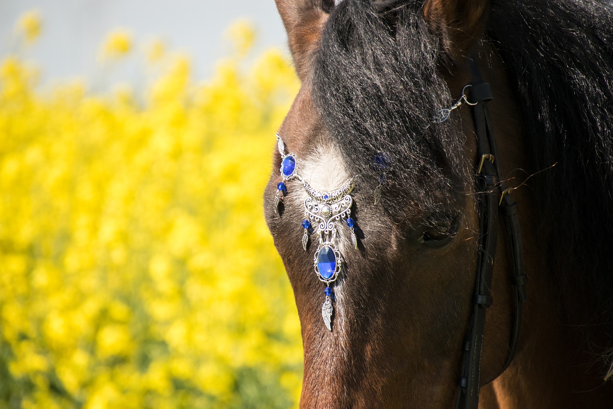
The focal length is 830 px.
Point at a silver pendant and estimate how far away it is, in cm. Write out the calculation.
Position in the image: (322, 225)
Opposite edges: (278, 135), (331, 328)
Apparent span = sqrt((331 - 278)**2 + (328 - 135)**2) = 200 px
True span ~ 20.0 cm
Depth = focal length * true span / apparent span = 830 * 20.0 / 200 = 83.0 cm
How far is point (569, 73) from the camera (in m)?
0.901
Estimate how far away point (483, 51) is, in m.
0.907
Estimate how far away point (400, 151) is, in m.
0.812
